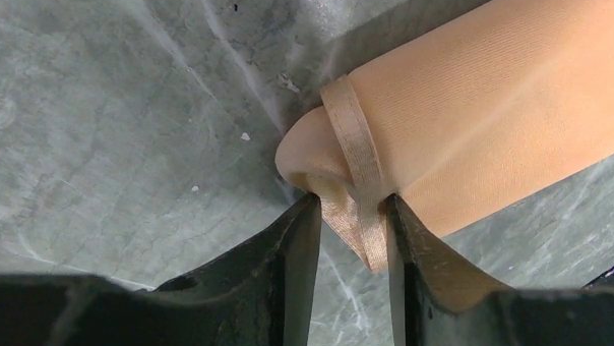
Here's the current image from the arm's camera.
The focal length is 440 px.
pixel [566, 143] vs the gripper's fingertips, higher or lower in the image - higher
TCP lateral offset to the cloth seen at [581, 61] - 67 millimeters right
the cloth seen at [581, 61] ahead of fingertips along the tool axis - 19 millimeters
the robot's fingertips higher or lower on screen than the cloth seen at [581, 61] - lower
